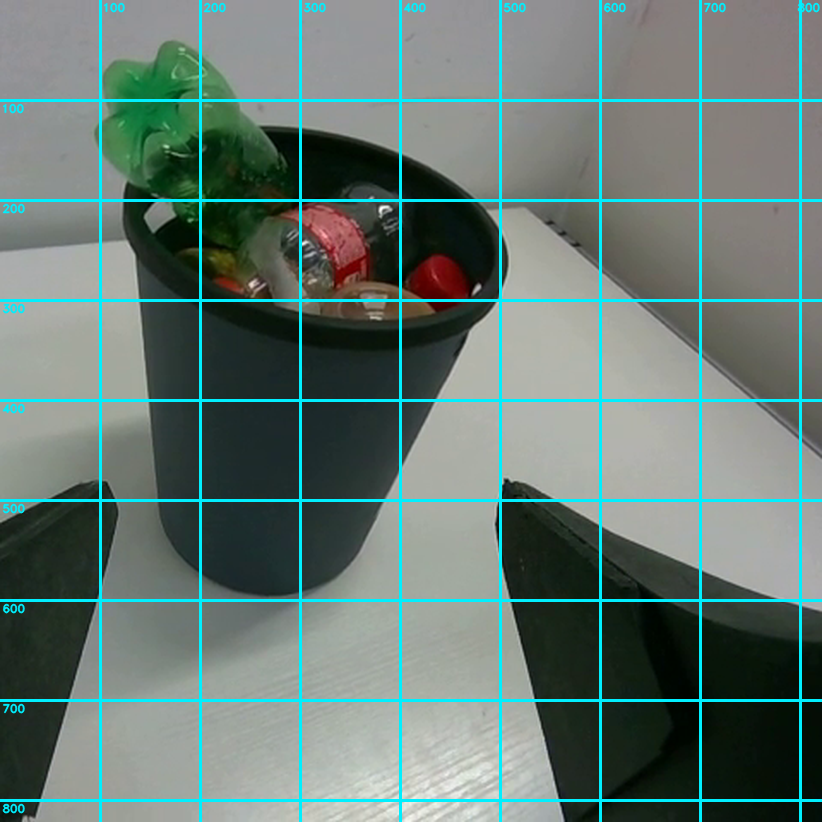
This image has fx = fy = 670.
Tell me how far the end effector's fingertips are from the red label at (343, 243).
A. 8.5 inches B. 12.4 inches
A. 8.5 inches
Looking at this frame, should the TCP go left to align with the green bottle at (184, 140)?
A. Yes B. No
A. Yes
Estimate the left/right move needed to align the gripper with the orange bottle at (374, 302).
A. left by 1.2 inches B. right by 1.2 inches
B. right by 1.2 inches
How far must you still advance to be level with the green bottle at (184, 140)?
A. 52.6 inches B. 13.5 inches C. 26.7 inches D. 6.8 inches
D. 6.8 inches
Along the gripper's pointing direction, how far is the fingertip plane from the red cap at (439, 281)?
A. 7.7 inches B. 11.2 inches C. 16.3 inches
A. 7.7 inches
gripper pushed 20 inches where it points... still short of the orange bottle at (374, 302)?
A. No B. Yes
A. No
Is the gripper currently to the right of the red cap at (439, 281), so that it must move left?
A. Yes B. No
B. No
